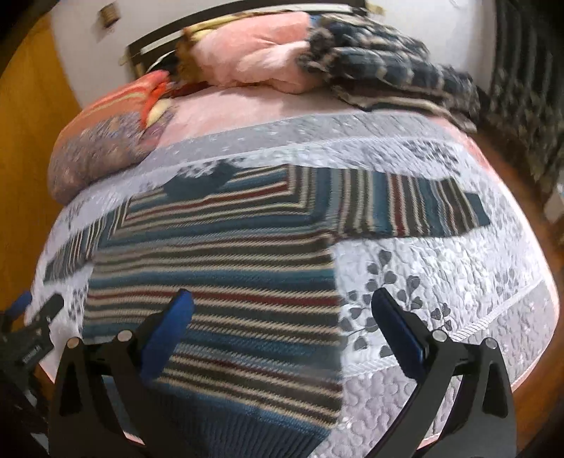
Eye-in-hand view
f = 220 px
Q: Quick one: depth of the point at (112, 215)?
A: Estimated at 44.3 centimetres.
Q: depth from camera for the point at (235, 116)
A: Somewhere near 65.1 centimetres.
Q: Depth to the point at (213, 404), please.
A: It's about 20.7 centimetres away.
